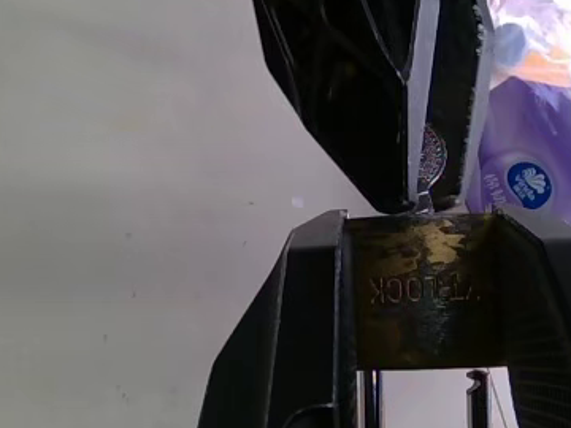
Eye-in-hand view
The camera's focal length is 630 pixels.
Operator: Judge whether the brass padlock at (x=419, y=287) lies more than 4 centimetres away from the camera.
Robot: Yes.
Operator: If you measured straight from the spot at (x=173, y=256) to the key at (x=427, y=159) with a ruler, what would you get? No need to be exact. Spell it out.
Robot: Thirteen centimetres.
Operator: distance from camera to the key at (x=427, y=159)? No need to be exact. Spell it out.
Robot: Ten centimetres.
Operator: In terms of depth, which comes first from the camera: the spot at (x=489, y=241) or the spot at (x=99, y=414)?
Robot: The spot at (x=489, y=241).
